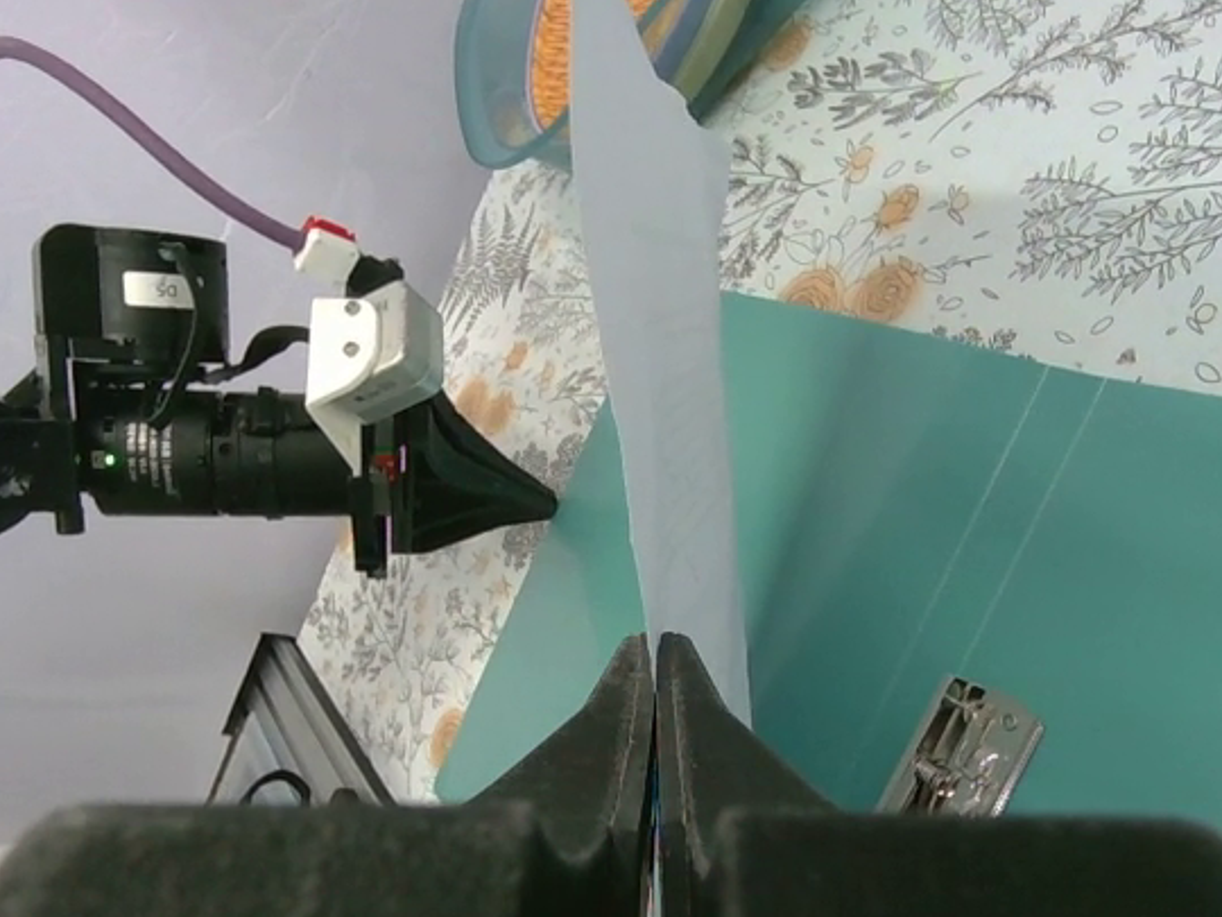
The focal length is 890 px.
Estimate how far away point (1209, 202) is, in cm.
27.1
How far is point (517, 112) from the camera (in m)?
0.537
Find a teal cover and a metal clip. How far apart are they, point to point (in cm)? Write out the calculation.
Teal cover: at (1150, 564), depth: about 25.6 cm
Metal clip: at (974, 741), depth: about 27.7 cm
Difference in the image plane: about 7.1 cm
Depth difference = 27.7 - 25.6 = 2.1 cm
Total distance = sqrt(difference in the image plane^2 + depth difference^2) = sqrt(7.1^2 + 2.1^2) = 7.4 cm
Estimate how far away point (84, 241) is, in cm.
34.8
